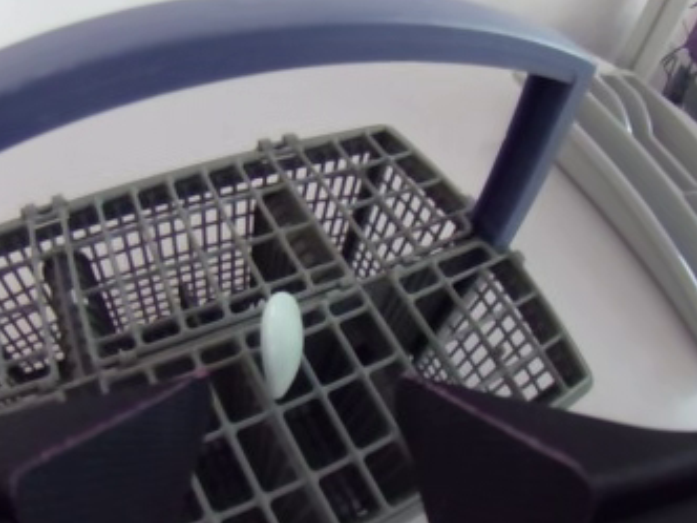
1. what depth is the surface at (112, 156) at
Somewhere near 33.5cm.
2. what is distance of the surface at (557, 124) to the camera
Its depth is about 13.0cm.
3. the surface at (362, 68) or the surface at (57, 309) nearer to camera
That would be the surface at (57, 309).
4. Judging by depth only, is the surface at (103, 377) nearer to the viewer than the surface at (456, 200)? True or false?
True
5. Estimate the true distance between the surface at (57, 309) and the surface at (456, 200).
Roughly 15.7cm in a straight line.
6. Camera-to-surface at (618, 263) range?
Roughly 37.9cm.
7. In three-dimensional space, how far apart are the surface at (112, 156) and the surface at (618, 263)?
About 43.7cm apart.
